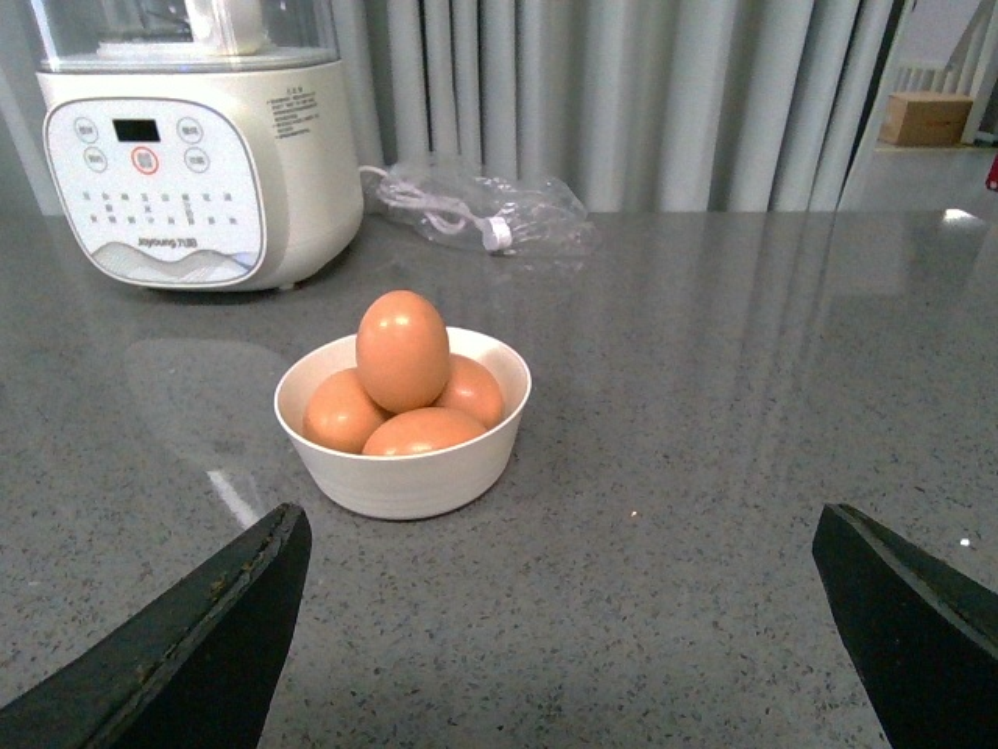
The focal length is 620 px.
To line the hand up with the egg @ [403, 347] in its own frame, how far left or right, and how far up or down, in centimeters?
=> 5.1 to the left, then 5.2 down
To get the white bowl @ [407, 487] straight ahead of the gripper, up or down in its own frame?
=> down
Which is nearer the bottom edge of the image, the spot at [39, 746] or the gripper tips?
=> the spot at [39, 746]
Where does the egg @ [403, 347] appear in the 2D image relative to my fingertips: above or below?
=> above
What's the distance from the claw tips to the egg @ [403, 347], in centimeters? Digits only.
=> 17.9
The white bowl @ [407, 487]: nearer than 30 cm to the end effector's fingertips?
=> yes
